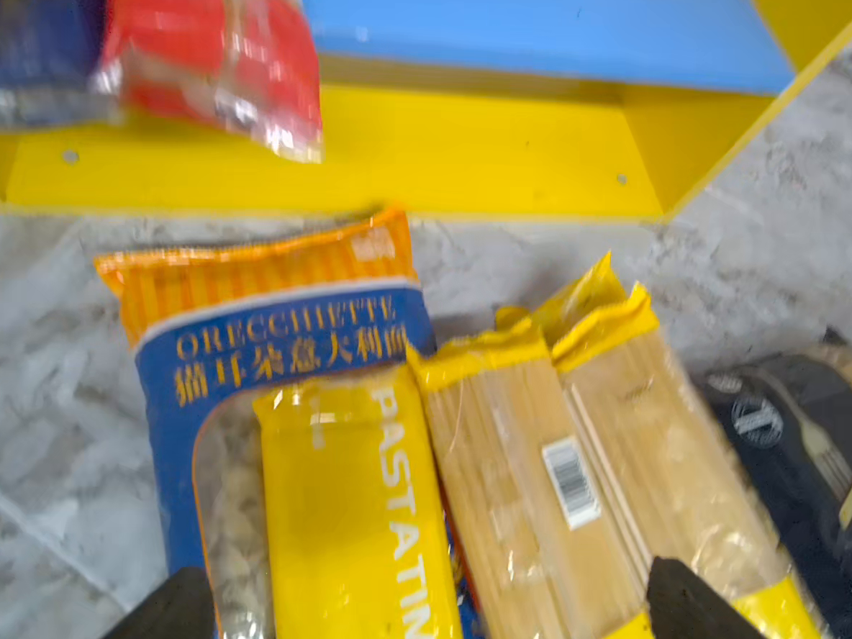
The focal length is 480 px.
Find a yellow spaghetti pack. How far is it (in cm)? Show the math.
Location: (683, 514)
Opposite edges: (624, 543), (741, 479)
Span in the image = √((741 - 624)² + (543 - 479)²) = 133 px
True span ≈ 7.0 cm
Distance = focal length × true span / span in the image = 480 × 7.0 / 133 = 25.3 cm
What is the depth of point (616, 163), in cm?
43.2
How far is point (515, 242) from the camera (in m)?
0.388
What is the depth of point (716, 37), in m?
0.305
